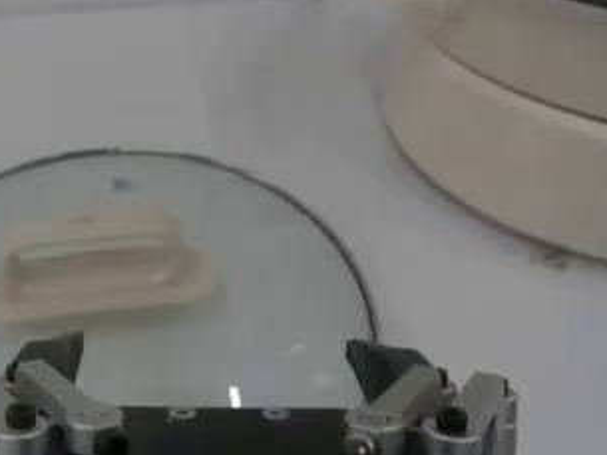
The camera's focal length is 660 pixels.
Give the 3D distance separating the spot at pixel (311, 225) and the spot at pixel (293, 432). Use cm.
Roughly 23.9 centimetres in a straight line.
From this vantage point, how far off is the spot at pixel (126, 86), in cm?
Roughly 50.2 centimetres.
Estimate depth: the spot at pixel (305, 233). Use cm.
Maybe 38.8 centimetres.
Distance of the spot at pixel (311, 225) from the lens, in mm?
Approximately 393 millimetres.
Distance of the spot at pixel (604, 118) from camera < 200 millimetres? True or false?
False
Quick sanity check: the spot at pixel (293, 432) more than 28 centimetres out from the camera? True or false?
False
